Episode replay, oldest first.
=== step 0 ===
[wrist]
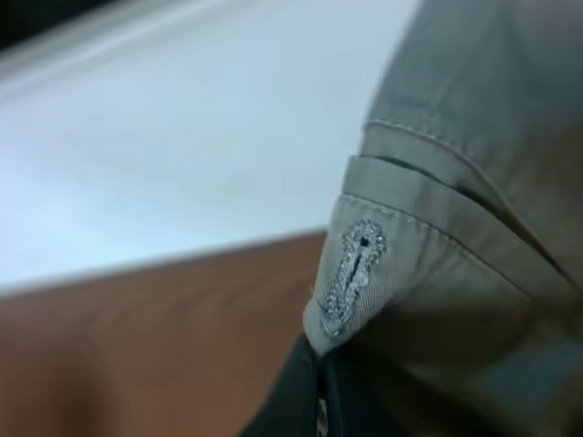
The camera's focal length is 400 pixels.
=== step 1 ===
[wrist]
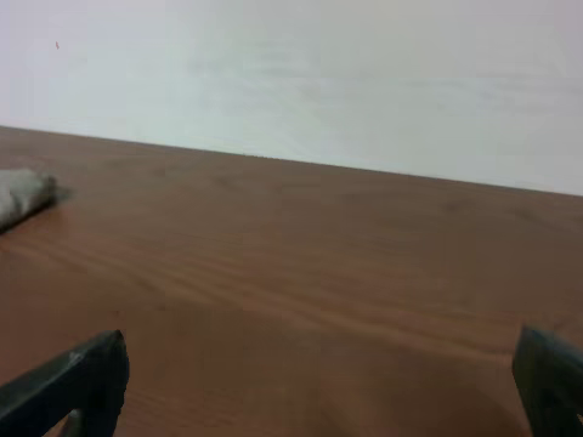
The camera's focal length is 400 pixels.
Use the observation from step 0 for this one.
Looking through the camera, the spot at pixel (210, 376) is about 55.8 cm away.
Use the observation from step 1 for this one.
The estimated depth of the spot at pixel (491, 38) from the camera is 46.9 cm.
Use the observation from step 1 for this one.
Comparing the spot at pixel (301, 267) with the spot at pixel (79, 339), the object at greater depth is the spot at pixel (301, 267).
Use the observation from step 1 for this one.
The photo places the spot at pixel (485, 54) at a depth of 47.8 cm.
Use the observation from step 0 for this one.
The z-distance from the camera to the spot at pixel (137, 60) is 39.6 cm.
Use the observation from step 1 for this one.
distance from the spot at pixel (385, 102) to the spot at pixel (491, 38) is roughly 15.2 cm
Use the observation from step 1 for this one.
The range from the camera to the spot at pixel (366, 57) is 53.2 cm.
